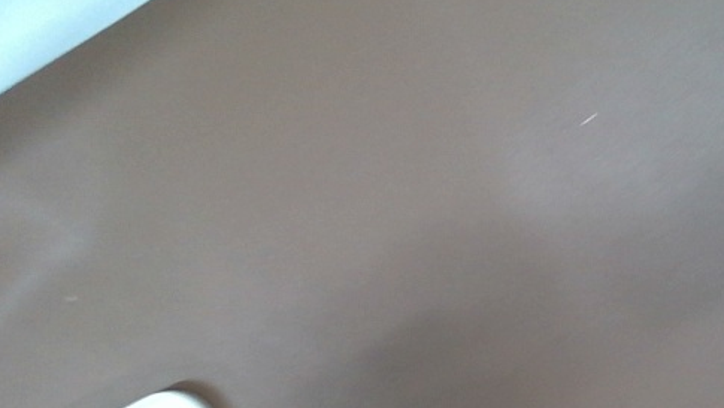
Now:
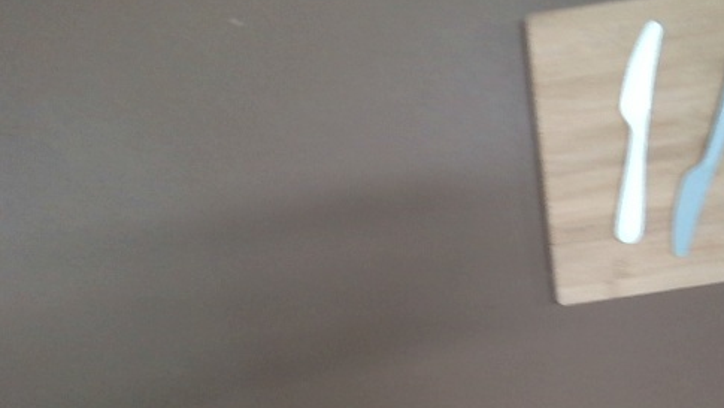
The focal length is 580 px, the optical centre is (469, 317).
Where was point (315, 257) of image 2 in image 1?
out of view
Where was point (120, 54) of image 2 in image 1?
[455, 210]
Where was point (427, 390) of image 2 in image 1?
out of view
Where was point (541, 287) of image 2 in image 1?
out of view
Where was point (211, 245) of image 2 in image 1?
out of view
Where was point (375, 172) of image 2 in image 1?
out of view
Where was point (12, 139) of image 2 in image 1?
[352, 352]
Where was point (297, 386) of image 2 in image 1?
out of view
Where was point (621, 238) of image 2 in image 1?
out of view
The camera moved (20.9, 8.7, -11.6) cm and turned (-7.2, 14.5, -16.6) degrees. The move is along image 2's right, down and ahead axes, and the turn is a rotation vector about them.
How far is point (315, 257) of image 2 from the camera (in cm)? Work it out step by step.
In image 1: out of view, so can't triangulate
Depth by eye ≈ 50.9 cm
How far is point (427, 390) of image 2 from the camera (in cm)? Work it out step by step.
In image 1: out of view, so can't triangulate
Depth by eye ≈ 54.8 cm
